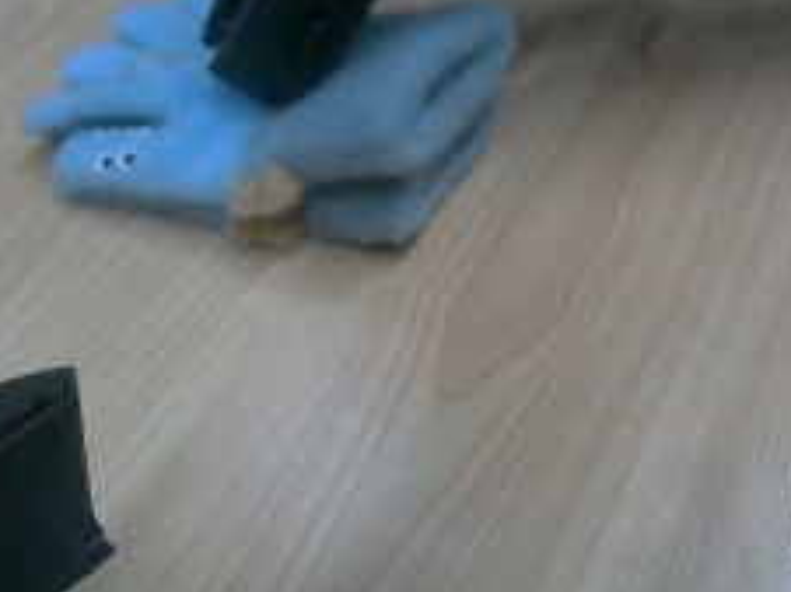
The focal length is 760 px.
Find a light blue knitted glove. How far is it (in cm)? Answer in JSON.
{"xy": [341, 166], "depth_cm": 16.7}
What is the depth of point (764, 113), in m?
0.20
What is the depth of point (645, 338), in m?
0.15
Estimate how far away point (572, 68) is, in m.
0.22
